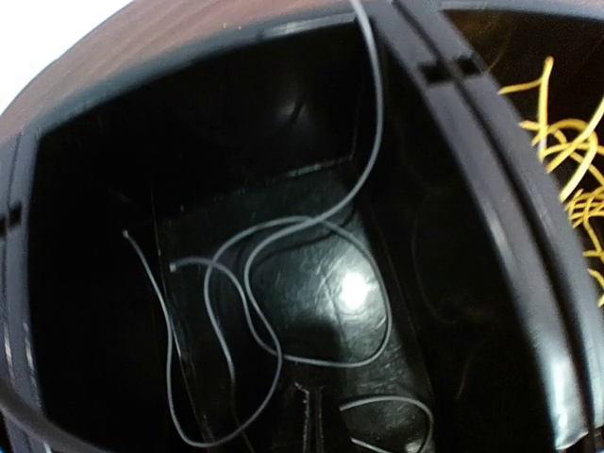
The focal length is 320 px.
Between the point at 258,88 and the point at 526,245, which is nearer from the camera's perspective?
the point at 526,245

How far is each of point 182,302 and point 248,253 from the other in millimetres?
36

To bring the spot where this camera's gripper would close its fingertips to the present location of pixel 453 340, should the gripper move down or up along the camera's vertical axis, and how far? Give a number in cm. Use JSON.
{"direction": "up", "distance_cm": 2.3}

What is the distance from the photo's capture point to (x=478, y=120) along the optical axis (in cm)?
6.0

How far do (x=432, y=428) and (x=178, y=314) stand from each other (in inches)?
4.62

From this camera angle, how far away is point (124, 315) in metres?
0.09

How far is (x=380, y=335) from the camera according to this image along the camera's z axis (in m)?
0.12

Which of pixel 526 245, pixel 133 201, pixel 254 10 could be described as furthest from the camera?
pixel 254 10

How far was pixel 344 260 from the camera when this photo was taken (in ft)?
0.43

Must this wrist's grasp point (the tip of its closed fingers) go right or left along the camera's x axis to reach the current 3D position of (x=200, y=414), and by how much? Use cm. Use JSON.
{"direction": "left", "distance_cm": 4.7}

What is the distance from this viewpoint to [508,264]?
52mm

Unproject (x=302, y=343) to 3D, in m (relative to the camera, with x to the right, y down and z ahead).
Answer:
(-0.003, 0.043, 0.122)

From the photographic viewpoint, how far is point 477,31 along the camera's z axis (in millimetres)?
77

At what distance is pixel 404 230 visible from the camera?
10.4 centimetres

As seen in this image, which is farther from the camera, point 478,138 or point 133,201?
point 133,201

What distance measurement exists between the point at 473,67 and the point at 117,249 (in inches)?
4.83

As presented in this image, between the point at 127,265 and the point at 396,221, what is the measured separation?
99 mm

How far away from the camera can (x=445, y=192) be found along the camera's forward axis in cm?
6.8

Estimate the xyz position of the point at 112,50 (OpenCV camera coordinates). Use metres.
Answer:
(-0.154, -0.145, 0.186)

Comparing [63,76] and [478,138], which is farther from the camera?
[63,76]

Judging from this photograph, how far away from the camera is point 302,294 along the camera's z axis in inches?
5.01

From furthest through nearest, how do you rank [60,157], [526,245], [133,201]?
[133,201], [60,157], [526,245]

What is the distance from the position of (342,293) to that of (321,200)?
0.04m

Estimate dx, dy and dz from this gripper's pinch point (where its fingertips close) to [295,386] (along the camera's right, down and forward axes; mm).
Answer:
(-7, 7, 24)

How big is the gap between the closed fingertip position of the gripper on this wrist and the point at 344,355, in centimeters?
3.1

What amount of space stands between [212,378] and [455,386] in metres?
0.09

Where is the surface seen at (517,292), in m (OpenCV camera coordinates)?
(0.039, 0.011, 0.051)
